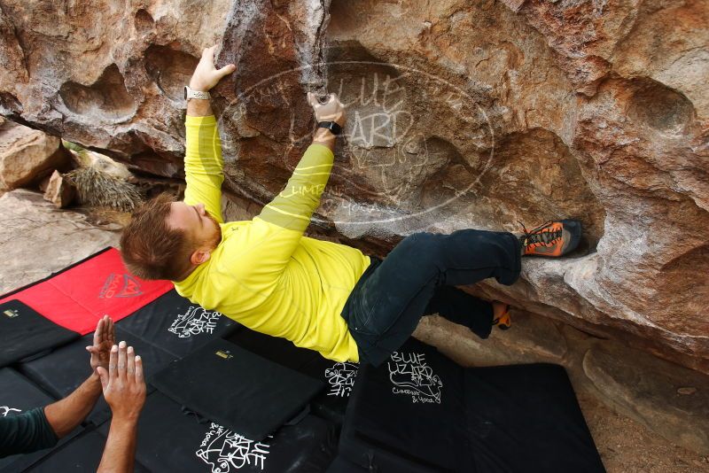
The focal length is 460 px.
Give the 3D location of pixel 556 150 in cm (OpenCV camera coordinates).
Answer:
(75, -32, 173)

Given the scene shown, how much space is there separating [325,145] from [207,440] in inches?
59.9

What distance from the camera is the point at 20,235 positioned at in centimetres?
407

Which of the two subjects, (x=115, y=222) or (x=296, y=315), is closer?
(x=296, y=315)

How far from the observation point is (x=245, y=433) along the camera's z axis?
7.18 feet

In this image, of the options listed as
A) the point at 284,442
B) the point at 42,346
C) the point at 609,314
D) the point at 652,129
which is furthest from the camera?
the point at 42,346

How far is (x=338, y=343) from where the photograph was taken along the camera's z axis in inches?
75.9

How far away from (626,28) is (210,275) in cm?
153

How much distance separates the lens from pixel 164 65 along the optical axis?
2.29 m

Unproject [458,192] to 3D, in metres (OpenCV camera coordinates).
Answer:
(0.48, -0.20, 2.13)

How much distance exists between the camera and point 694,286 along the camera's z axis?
1473 millimetres

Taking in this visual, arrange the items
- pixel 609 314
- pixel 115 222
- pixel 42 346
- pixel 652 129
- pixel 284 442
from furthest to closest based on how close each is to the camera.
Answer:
pixel 115 222, pixel 42 346, pixel 284 442, pixel 609 314, pixel 652 129

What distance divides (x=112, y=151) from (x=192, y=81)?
134 cm

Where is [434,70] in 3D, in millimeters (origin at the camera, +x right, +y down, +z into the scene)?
(300, -621, 1728)

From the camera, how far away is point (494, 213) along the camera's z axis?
207cm

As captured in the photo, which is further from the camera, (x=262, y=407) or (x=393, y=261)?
(x=262, y=407)

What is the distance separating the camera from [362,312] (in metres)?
1.80

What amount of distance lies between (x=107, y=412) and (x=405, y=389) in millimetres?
1544

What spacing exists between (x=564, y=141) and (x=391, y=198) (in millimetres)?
854

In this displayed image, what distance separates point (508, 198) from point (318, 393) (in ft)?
4.54

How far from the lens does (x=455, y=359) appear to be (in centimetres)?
282

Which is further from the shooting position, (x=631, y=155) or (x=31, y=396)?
(x=31, y=396)

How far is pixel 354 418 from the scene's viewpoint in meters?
2.21
